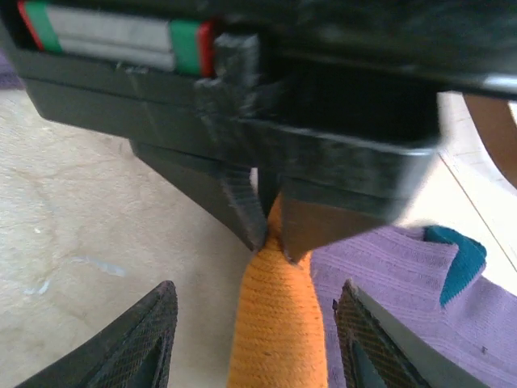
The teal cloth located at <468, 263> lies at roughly 188 millimeters from the camera.
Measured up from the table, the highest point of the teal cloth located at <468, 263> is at 25 millimeters.
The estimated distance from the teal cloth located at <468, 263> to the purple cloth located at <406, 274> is 44 millimeters.
